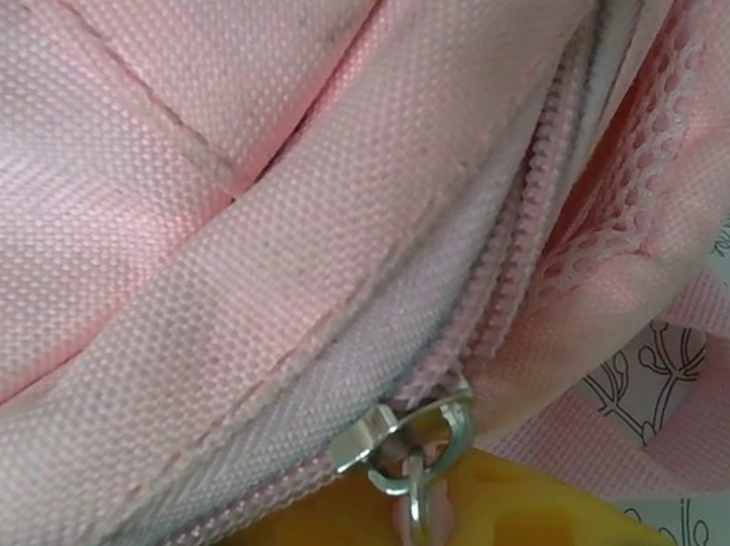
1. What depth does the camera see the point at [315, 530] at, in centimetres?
6.8 centimetres.
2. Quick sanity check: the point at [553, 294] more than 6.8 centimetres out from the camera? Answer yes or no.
Yes.
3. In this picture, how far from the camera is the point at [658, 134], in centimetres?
8.7 centimetres.
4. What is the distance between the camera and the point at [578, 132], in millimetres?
70 millimetres.
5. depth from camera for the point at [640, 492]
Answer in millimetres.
118 millimetres.
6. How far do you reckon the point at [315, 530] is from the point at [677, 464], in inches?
3.3 inches.
